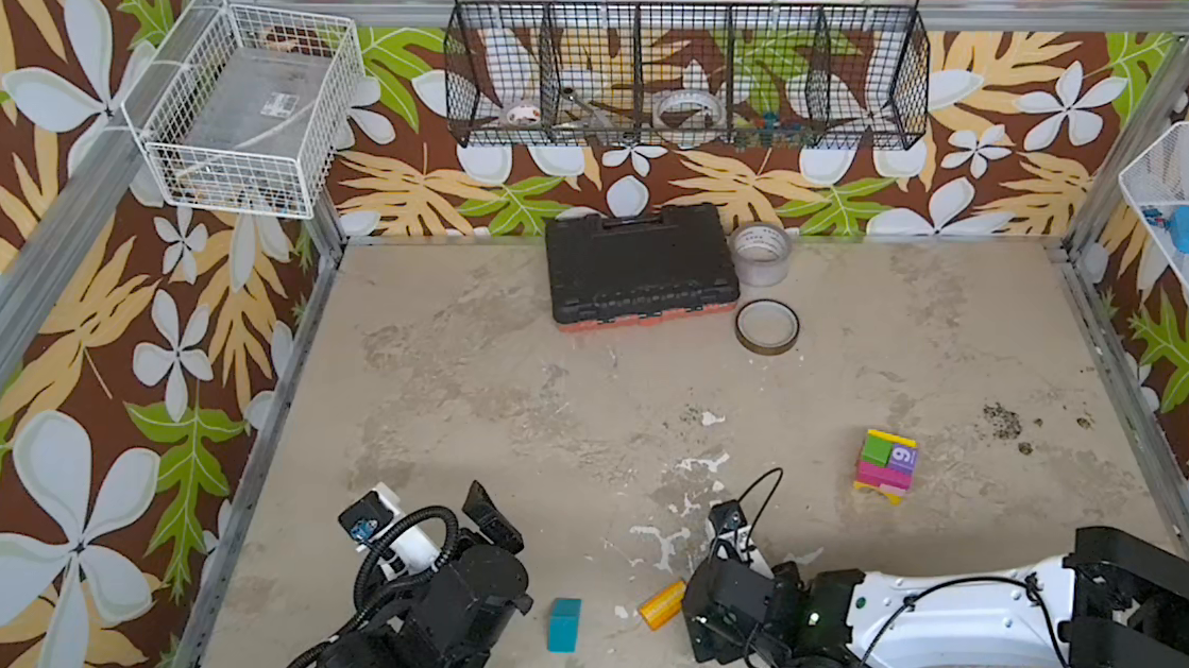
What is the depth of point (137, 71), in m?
0.80
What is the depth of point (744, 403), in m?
1.06
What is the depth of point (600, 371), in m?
1.07
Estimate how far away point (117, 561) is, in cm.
77.5
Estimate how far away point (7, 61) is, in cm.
64.4
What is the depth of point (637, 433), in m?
1.01
